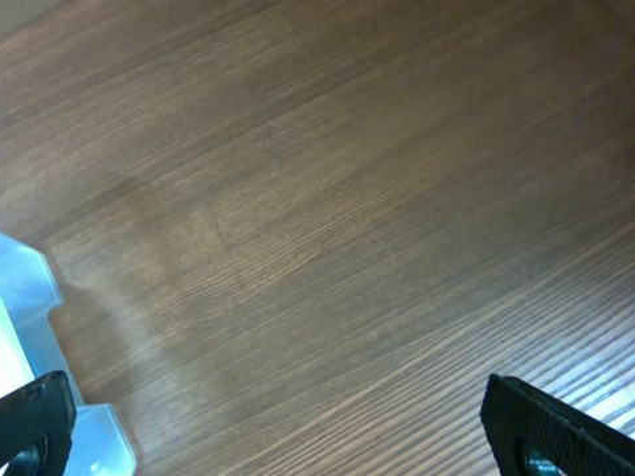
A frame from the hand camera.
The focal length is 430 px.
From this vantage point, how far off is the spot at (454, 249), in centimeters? Looking through the camera, the spot at (454, 249) is about 39.9 centimeters away.
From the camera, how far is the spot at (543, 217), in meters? Measured from the camera, the spot at (543, 217) is 0.406 meters away.
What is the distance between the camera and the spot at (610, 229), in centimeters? From where the picture was taken, the spot at (610, 229) is about 40.4 centimeters away.
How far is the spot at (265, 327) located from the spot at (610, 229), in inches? The 3D distance between the spot at (265, 327) and the spot at (610, 229) comes to 12.8 inches.
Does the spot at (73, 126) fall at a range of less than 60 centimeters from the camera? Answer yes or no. Yes.
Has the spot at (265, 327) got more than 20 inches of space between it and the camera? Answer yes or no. No.
